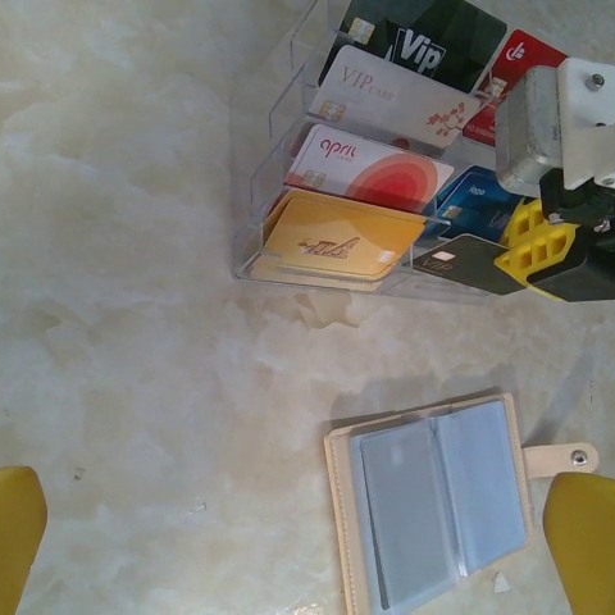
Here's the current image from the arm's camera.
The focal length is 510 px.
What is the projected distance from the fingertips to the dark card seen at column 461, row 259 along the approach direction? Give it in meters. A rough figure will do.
0.20
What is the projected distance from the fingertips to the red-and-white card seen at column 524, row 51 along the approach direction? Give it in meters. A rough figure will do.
0.22
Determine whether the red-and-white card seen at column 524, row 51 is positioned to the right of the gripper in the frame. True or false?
true
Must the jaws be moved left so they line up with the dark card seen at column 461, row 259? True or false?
false
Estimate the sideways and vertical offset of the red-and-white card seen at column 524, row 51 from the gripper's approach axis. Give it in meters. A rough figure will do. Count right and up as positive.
(0.12, 0.08)
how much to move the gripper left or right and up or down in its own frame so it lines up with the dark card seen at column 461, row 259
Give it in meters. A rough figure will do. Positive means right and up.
(0.10, -0.03)
